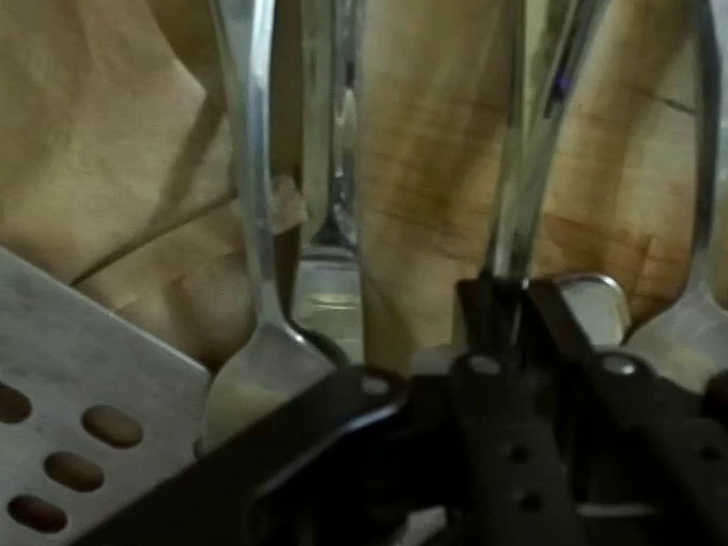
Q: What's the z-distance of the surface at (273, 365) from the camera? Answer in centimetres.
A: 17.6 cm
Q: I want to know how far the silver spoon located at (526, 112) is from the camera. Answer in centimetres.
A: 16.0 cm
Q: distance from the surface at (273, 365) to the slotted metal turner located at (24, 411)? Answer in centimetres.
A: 6.1 cm
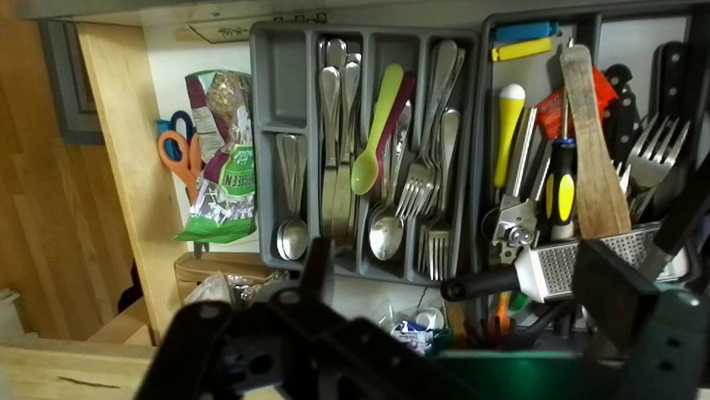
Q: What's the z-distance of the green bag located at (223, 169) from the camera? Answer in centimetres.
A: 51.9 cm
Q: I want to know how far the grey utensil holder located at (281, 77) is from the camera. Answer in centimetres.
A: 55.4 cm
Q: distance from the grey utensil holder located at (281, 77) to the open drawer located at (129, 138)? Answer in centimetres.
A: 20.6 cm
